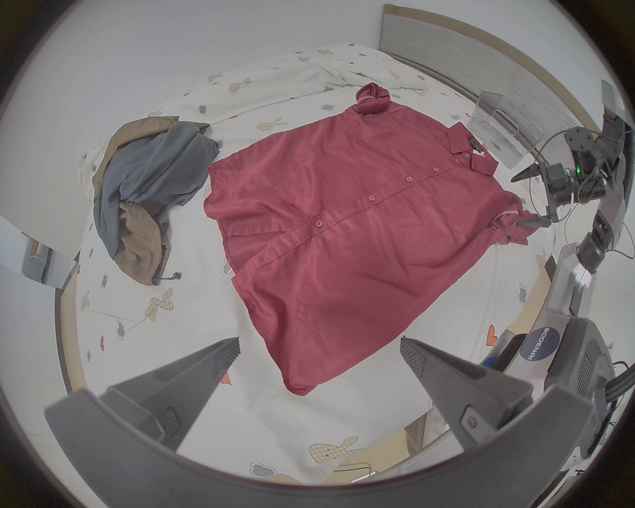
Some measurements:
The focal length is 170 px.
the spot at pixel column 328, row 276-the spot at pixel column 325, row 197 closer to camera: spot at pixel column 328, row 276
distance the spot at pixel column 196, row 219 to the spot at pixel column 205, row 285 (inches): 5.7
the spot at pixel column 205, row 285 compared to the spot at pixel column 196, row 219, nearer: spot at pixel column 205, row 285
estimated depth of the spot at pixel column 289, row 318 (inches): 8.9
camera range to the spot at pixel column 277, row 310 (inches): 8.5
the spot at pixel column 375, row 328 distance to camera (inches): 8.1
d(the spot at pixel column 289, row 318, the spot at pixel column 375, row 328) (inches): 4.5
